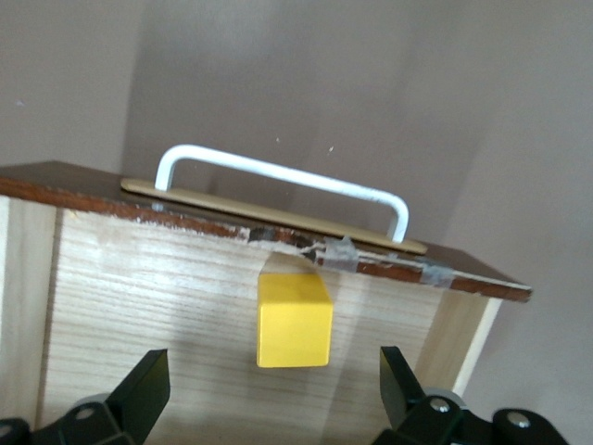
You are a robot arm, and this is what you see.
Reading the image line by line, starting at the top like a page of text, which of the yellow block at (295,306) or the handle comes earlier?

the handle

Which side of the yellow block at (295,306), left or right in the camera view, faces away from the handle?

right

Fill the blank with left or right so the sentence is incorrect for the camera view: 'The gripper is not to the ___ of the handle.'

right

